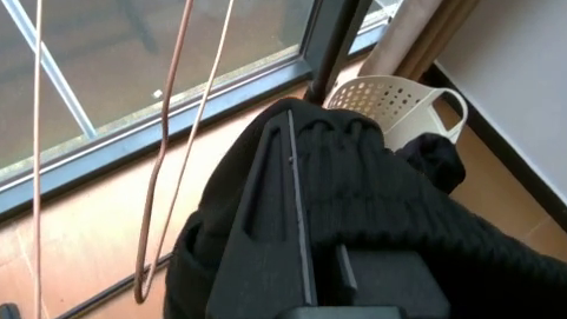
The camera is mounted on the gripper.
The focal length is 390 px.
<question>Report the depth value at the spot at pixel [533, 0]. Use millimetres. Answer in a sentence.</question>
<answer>The spot at pixel [533, 0] has a depth from the camera of 1177 mm.</answer>
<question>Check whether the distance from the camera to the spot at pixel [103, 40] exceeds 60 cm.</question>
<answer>Yes.</answer>
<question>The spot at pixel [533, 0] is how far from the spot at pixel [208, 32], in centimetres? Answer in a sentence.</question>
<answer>The 3D distance between the spot at pixel [208, 32] and the spot at pixel [533, 0] comes to 100.5 cm.</answer>
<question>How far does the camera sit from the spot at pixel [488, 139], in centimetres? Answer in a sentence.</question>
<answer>The camera sees the spot at pixel [488, 139] at a depth of 155.4 cm.</answer>
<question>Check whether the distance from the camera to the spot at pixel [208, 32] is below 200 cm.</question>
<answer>Yes.</answer>
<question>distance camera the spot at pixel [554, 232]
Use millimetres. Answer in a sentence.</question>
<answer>From the lens, the spot at pixel [554, 232] is about 1444 mm away.</answer>
